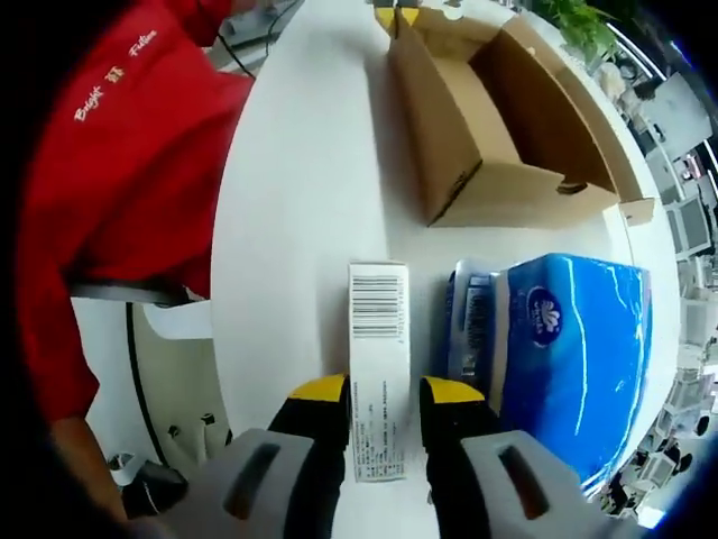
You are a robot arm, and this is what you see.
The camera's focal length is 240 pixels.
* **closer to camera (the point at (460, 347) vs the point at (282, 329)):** point at (460, 347)
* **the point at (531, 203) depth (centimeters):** 14
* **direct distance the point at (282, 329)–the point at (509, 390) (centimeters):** 15
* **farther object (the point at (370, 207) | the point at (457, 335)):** point at (370, 207)
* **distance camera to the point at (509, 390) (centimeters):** 8
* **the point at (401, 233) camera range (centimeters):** 18
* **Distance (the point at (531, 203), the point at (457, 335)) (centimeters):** 11
